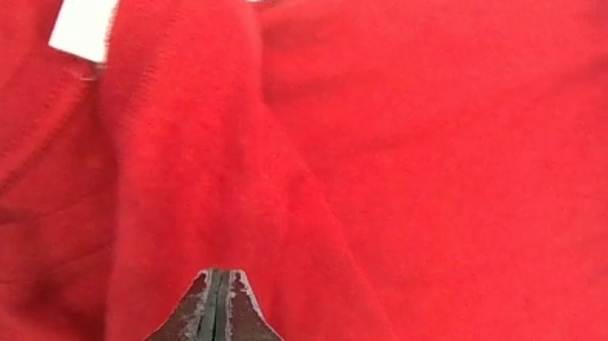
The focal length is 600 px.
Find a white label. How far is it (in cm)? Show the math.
Pixel: (81, 31)
Edge pixels: (61, 10), (110, 27)
Span in pixels = √((110 − 61)² + (27 − 10)²) = 52 px
True span ≈ 1.9 cm
Depth = focal length × true span ÷ span in pixels = 600 × 1.9 ÷ 52 = 21.9 cm
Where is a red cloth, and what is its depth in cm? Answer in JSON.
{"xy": [465, 170], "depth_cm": 27.1}
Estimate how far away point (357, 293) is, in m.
0.248
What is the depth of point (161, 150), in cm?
20.5
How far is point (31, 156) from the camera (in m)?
0.209
